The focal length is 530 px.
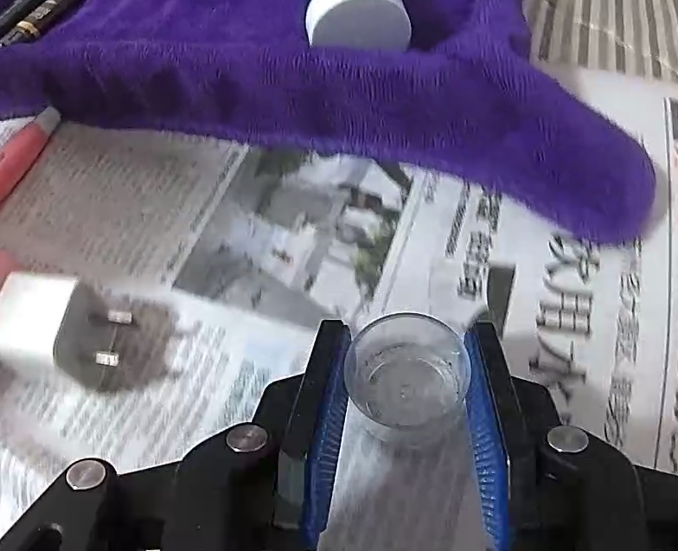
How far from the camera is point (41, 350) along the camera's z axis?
0.12m

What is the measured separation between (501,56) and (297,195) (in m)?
0.08

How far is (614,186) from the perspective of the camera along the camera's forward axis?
12.9 cm

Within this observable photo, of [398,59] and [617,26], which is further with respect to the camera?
[617,26]

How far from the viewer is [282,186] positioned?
17.2 centimetres

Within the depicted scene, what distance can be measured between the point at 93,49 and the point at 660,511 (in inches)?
8.13

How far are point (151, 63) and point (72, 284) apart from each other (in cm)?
7.9

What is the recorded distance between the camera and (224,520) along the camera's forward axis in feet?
0.21

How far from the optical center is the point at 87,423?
0.447 ft

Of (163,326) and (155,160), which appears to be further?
(155,160)

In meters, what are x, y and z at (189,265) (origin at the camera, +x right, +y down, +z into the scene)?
(-0.046, -0.002, 0.161)

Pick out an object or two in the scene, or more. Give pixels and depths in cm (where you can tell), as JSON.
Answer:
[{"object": "white charger", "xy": [41, 323], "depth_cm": 12.7}, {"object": "newspaper", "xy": [311, 237], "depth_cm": 16.0}, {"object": "small clear cup", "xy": [407, 384]}]

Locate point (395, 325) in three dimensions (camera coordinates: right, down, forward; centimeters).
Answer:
(1.3, 1.2, 12.2)

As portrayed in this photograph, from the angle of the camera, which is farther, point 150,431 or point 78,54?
point 78,54

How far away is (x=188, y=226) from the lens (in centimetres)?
16.9

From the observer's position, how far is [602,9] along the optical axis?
0.20 m

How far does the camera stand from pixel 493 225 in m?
0.15

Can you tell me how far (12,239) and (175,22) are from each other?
0.416 ft
